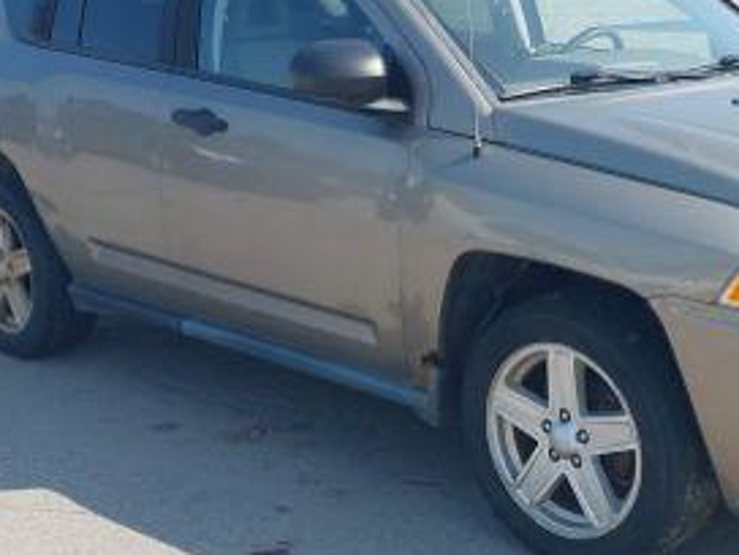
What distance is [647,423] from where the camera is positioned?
3.93 m

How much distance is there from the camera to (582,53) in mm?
4861

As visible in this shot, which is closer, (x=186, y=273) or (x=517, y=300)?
(x=517, y=300)

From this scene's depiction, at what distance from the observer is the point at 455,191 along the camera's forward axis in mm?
4378

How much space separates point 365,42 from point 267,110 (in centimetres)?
56

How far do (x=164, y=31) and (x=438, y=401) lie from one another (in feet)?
6.14

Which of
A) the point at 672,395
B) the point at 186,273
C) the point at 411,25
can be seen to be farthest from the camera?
the point at 186,273

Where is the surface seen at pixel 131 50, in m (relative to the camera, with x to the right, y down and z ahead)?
(-0.88, -0.85, 5.72)

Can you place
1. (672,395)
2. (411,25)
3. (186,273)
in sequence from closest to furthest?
(672,395)
(411,25)
(186,273)

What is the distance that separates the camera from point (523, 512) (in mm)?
4355

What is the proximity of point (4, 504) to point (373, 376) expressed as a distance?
1259 mm

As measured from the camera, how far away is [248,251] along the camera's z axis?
514cm

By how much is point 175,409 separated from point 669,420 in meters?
2.46

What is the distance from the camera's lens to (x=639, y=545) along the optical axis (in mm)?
4053

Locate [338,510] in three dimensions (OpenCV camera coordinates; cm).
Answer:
(-9, 73, 480)

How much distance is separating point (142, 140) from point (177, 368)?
3.92 feet

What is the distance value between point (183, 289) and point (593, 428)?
1.92 meters

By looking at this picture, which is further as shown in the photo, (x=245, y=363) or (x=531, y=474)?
(x=245, y=363)

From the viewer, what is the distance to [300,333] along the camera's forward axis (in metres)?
5.03

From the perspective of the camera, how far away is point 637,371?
393 cm

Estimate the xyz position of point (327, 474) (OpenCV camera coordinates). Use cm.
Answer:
(-14, 66, 510)

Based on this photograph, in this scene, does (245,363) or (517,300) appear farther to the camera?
(245,363)

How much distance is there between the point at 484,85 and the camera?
450 centimetres
